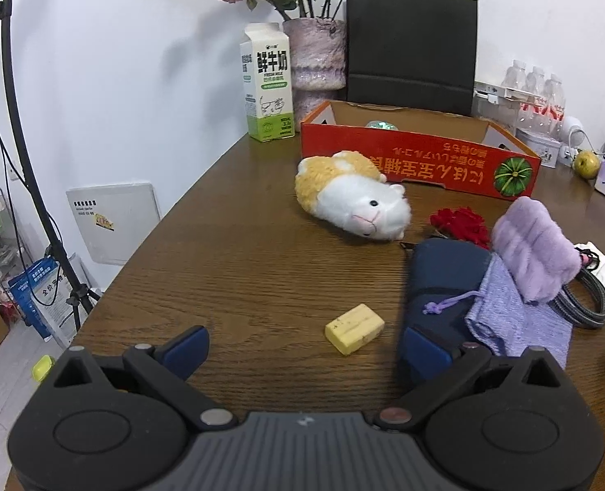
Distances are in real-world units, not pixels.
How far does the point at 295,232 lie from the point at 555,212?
0.372 metres

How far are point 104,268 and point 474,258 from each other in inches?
50.79

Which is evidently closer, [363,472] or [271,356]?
[363,472]

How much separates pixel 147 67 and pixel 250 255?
0.697 meters

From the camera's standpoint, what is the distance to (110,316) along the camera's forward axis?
0.658 ft

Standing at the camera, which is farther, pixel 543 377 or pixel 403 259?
pixel 403 259

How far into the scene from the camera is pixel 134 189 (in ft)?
2.725

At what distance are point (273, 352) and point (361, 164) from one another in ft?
0.685

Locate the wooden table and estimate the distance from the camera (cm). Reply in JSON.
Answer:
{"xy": [235, 266], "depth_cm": 24.8}

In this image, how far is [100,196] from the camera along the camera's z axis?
85.6cm

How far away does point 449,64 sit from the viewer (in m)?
0.459

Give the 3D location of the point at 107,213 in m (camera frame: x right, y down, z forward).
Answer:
(-0.669, -0.114, 0.893)

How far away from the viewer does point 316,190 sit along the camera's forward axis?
273 millimetres

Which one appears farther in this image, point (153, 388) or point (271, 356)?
point (271, 356)

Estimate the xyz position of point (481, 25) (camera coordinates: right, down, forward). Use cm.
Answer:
(40.5, -50.8, 47.3)

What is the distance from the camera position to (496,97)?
0.465 meters

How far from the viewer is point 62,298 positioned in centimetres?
95.9

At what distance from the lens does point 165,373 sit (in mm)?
75
